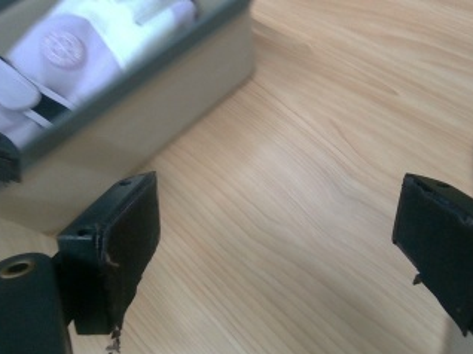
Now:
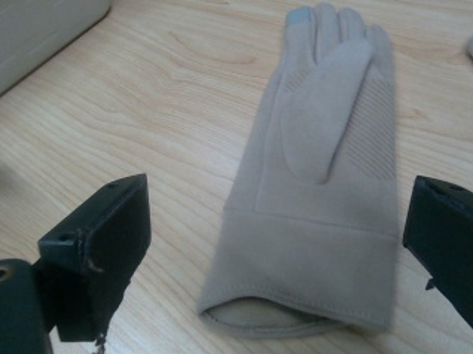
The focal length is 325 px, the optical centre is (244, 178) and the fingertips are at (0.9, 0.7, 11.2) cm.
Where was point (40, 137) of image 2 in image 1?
[196, 237]
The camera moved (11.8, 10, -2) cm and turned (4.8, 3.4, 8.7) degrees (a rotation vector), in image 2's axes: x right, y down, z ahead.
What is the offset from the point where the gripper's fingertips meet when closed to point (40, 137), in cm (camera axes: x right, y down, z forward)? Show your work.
Same point in image 1: (196, 237)
Lens distortion: small
Without the rotation = (196, 237) rotated by (-4.8, -3.4, -8.7) degrees = (187, 275)
Disparity in x = 187 − 40 = 147 px
Pixels from centre = 187 − 244 = -57 px
Depth = (focal length × move right − pixels from centre × move ahead) ÷ disparity = (325 × 11.8 − (-57) × (-2)) ÷ 147 = (3835 − 114) ÷ 147 = 3721 ÷ 147 = 25.3 cm
Right of the camera ≈ -16.0 cm
Down from the camera ≈ -3.2 cm
From the fingertips = (right, down, depth) − fingertips = (-16.0, -3.2, 25.3) − (0.9, 0.7, 11.2) = (-16.9, -3.9, 14.1) cm
Between the fingers? no
